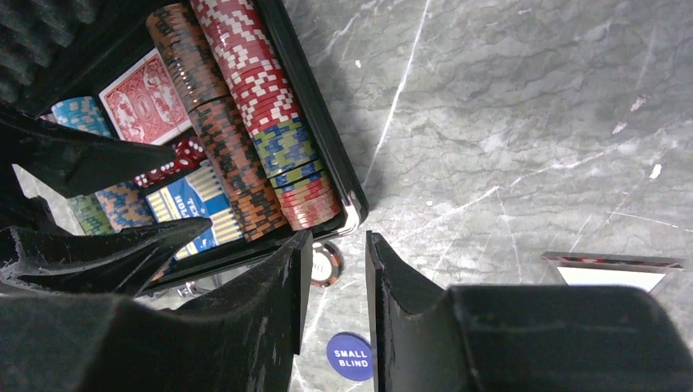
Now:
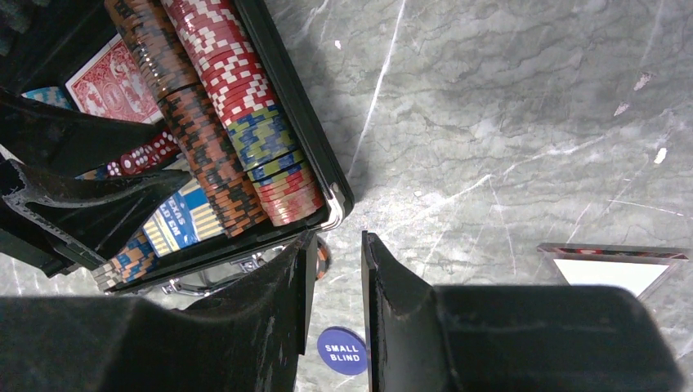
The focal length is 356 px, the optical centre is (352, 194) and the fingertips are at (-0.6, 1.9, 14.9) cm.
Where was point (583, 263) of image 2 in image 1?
[586, 271]
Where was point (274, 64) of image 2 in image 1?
[300, 79]
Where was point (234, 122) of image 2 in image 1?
[261, 131]
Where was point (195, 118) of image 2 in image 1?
[223, 128]
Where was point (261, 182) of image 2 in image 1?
[283, 188]
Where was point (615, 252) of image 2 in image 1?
[615, 261]
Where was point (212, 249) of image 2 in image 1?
[231, 253]
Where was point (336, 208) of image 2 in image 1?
[352, 215]
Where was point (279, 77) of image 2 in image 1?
[304, 92]
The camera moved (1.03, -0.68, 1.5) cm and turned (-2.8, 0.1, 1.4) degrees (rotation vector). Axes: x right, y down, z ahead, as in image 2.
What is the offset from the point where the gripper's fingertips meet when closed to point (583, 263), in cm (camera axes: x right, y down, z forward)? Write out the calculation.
In image 1: (586, 271)
Lens distortion: small
Corrected for the turn = (586, 271) rotated by (2.8, -0.1, -1.4) degrees = (585, 247)
Disparity in y = 247 - 263 = -16 px
Pixels from centre = 247 - 194 = 53 px
Depth = (focal length * move down - pixels from centre * move ahead) / disparity = (356 * (-0.68) - 53 * 1.5) / (-16) = (-242.08 - 79.5) / (-16) = -321.58 / (-16) = 20.1 cm
Right of the camera ~ 13.2 cm
Down from the camera ~ 4.0 cm
Offset = (right, down, depth) - fingertips = (13.2, 4.0, 20.1) - (-0.6, 1.9, 14.9) = (13.8, 2.1, 5.2) cm
Between the fingers? no
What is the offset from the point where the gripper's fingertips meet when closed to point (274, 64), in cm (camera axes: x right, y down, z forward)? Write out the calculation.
In image 1: (300, 79)
Lens distortion: small
Corrected for the turn = (300, 79) rotated by (2.8, -0.1, -1.4) degrees = (295, 61)
Disparity in x = 295 - 274 = 21 px
Pixels from centre = 295 - 352 = -57 px
Depth = (focal length * move right - pixels from centre * move ahead) / disparity = (356 * 1.03 - (-57) * 1.5) / 21 = (366.68 - (-85.5)) / 21 = 452.18 / 21 = 21.5 cm
Right of the camera = (x - centre x) * depth / focal length = (274 - 352) * 21.5 / 356 = -4.7 cm
Down from the camera = (y - centre y) * depth / focal length = (64 - 194) * 21.5 / 356 = -7.9 cm
Offset = (right, down, depth) - fingertips = (-4.7, -7.9, 21.5) - (-0.6, 1.9, 14.9) = (-4.1, -9.8, 6.6) cm
Between the fingers? no
